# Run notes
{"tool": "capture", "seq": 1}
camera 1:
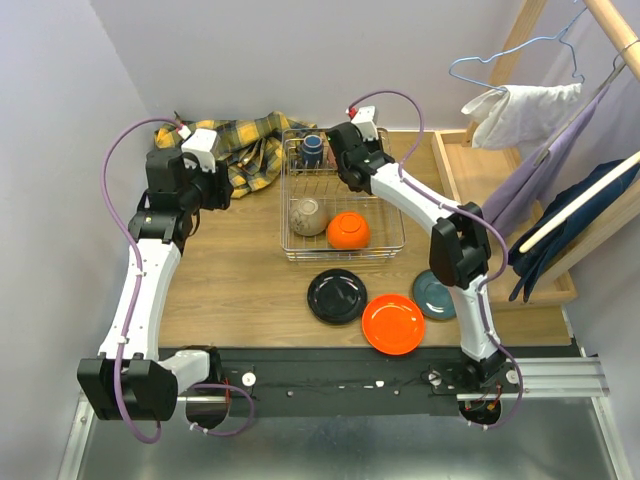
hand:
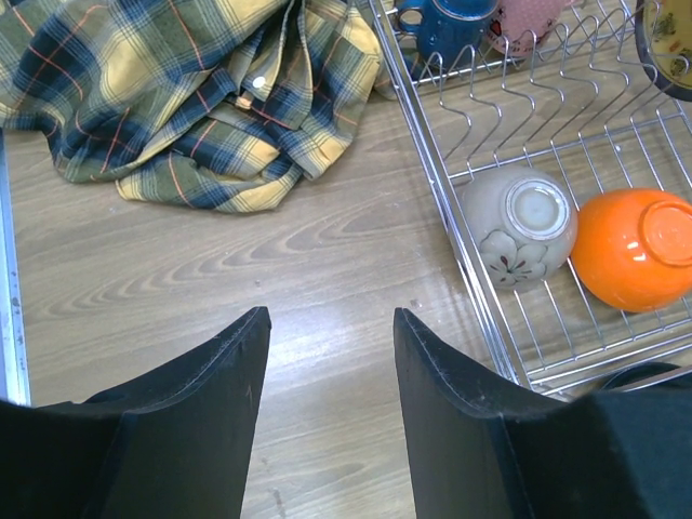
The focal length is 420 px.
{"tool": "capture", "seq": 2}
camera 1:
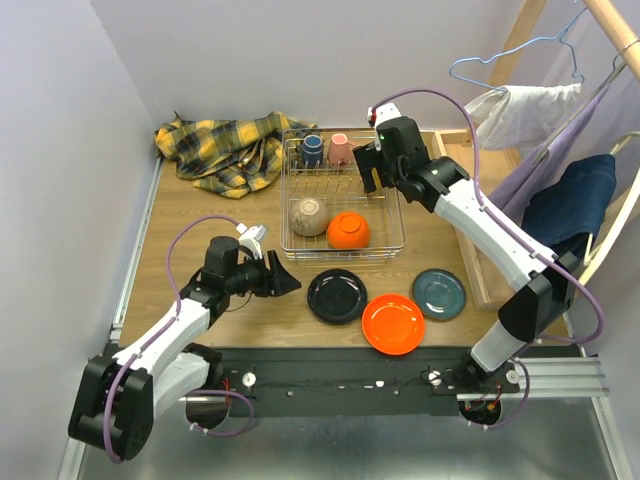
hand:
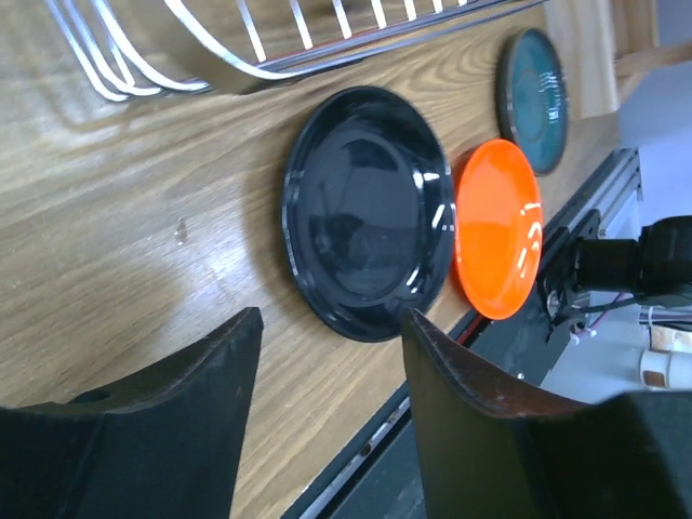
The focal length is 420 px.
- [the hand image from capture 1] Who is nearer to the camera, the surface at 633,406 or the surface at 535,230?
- the surface at 633,406
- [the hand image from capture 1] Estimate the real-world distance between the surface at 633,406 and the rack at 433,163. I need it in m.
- 0.335 m
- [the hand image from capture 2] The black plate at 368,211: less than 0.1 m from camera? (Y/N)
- N
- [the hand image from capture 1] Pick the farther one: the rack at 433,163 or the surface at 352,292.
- the surface at 352,292
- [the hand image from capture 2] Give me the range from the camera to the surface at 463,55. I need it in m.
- 0.341 m
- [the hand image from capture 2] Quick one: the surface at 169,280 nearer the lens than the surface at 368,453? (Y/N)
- Y
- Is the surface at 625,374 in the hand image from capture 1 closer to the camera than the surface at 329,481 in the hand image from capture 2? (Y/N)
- N
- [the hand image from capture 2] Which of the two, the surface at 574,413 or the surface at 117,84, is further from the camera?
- the surface at 117,84
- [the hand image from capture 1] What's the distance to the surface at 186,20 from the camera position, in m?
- 0.368 m
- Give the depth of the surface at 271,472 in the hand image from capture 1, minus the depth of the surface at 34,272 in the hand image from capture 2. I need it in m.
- 0.217 m
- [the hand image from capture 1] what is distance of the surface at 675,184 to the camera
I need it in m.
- 0.442 m
